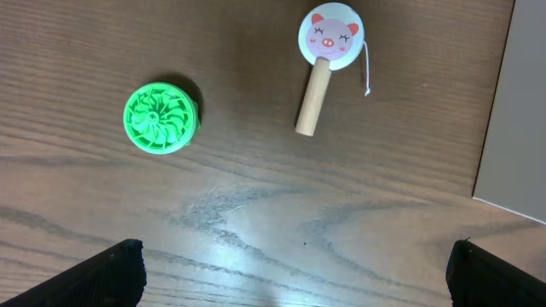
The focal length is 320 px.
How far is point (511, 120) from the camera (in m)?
0.241
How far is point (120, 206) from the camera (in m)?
0.254
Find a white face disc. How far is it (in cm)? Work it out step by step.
Pixel: (331, 32)
Opposite edges: (301, 24), (362, 45)
Span in pixels = sqrt((362 - 301)^2 + (45 - 24)^2) = 65 px
Real span: about 4.9 cm
Depth = focal length * real span / span in pixels = 320 * 4.9 / 65 = 24.1 cm
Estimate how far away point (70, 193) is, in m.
0.251
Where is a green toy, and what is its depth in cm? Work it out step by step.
Pixel: (162, 121)
Opposite edges: (129, 98), (190, 139)
Span in pixels = sqrt((190 - 129)^2 + (139 - 98)^2) = 73 px
Real span: about 5.2 cm
Depth = focal length * real span / span in pixels = 320 * 5.2 / 73 = 22.8 cm
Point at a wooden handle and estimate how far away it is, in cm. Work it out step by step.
Pixel: (321, 72)
Opposite edges: (303, 133), (325, 59)
Span in pixels = sqrt((325 - 303)^2 + (133 - 59)^2) = 77 px
Real span: about 5.8 cm
Depth = focal length * real span / span in pixels = 320 * 5.8 / 77 = 24.1 cm
